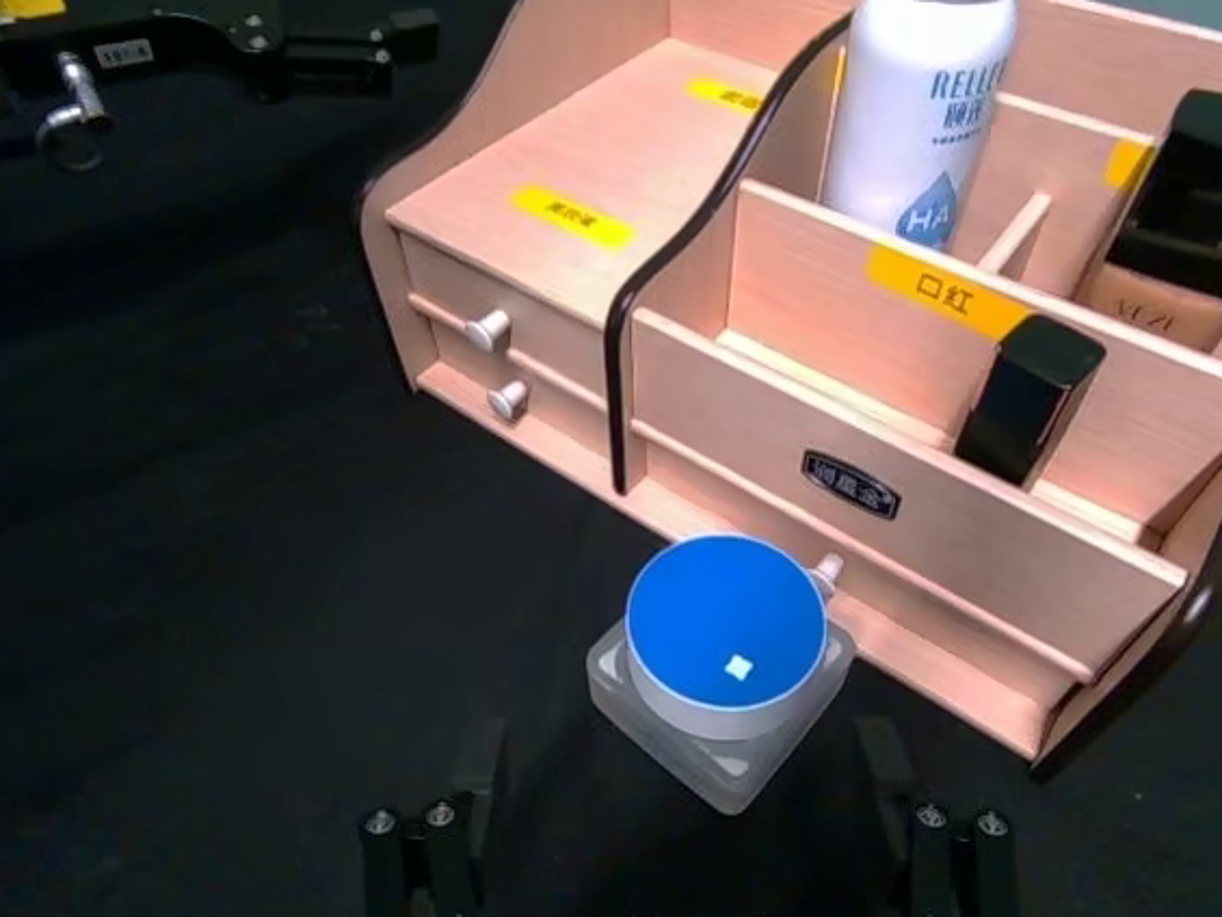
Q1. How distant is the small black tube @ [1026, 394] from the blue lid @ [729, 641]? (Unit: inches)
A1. 4

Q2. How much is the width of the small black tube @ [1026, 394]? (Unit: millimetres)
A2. 18

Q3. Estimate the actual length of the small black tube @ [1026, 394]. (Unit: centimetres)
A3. 4

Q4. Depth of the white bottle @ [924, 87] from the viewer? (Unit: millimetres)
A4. 224

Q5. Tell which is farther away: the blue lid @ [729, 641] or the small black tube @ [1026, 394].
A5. blue lid

